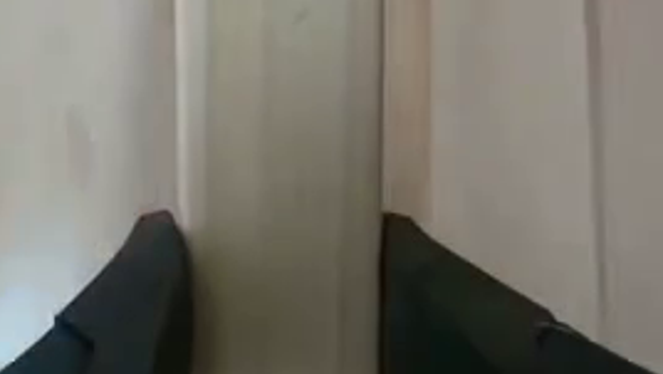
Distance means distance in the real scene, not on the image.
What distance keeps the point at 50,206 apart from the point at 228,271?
0.119m

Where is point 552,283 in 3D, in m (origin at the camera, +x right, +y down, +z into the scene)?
(0.055, 0.024, 0.219)

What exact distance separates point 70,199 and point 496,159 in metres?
0.113

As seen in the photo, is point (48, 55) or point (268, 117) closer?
point (268, 117)

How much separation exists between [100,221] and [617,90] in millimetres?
144

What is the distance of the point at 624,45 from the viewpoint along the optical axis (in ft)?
0.771

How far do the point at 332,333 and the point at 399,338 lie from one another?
1.2 centimetres

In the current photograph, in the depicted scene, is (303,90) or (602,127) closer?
(303,90)

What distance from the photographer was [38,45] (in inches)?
8.15

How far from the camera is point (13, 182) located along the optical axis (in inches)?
7.86

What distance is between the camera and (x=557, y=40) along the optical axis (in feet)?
0.761

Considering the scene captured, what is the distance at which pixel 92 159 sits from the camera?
8.04 inches

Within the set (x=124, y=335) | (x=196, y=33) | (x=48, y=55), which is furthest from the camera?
(x=48, y=55)

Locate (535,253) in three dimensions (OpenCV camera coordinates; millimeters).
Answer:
(51, 17, 220)

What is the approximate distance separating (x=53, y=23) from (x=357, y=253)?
0.145 meters

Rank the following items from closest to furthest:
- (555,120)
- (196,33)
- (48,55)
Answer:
1. (196,33)
2. (48,55)
3. (555,120)

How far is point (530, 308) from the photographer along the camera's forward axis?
0.272 feet

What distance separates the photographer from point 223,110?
0.313 feet

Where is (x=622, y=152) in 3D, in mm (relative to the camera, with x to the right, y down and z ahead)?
(76, -10, 229)

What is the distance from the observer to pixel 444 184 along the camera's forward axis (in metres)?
0.219

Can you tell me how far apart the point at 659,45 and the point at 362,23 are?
0.167 m

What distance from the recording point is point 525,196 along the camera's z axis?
22.2cm

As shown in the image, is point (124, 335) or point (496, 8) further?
point (496, 8)
